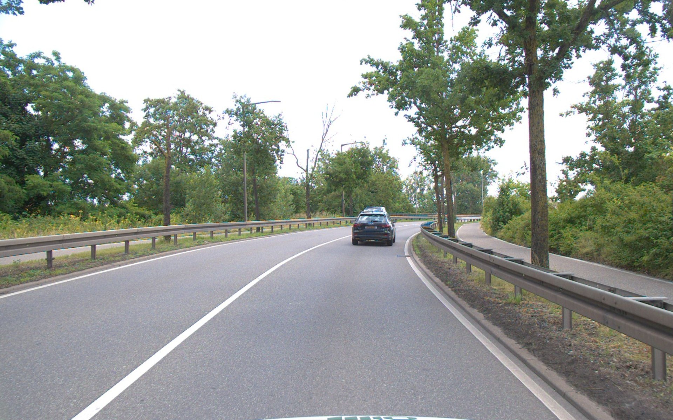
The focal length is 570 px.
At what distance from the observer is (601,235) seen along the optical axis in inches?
593

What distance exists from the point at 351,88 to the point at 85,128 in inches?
777

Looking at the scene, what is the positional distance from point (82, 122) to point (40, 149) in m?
3.63

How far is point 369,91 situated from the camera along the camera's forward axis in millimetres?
23001

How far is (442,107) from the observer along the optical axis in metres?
21.4

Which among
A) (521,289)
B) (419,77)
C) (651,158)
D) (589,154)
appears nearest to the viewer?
(521,289)

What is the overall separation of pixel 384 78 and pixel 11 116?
2491cm

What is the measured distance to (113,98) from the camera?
39.7m

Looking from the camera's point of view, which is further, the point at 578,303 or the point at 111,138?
the point at 111,138

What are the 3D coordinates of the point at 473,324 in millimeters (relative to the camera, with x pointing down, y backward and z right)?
(1511, -7587, 1760)

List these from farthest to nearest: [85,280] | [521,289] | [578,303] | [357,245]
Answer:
[357,245]
[85,280]
[521,289]
[578,303]

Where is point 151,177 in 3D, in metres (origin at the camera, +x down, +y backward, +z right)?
(-2.28, -47.23, -15.92)

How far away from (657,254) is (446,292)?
188 inches

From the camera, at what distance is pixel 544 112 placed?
379 inches

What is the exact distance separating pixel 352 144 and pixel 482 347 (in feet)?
170

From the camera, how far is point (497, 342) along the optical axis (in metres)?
6.53

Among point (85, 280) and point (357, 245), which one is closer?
point (85, 280)

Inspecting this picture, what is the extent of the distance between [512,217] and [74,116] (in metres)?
26.5

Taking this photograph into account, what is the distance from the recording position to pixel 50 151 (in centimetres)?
3656

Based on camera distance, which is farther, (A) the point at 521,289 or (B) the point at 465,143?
(B) the point at 465,143

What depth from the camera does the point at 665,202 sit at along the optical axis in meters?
12.8

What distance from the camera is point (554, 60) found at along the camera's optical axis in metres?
9.45

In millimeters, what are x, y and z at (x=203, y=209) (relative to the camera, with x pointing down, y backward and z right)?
(173, -42726, -10433)
